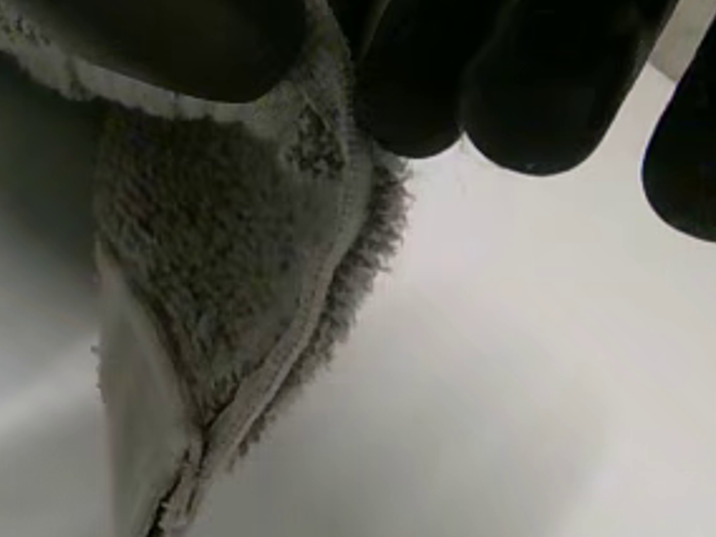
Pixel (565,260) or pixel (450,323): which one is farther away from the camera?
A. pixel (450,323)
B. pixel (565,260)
B
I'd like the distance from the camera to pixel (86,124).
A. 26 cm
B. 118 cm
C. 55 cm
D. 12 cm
A
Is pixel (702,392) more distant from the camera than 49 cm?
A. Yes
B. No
B
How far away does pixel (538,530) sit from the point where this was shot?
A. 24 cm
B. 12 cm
A
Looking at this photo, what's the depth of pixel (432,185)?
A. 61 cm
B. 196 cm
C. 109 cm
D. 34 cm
D
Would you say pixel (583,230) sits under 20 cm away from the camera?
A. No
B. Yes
A
